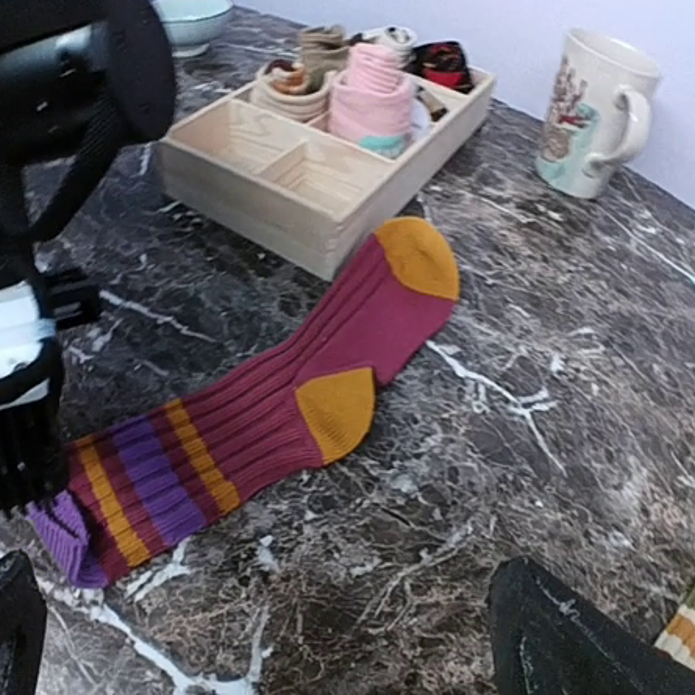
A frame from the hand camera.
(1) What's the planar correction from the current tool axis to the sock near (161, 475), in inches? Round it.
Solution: left 2 in and down 4 in
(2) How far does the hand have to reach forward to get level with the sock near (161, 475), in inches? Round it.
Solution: around 5 in
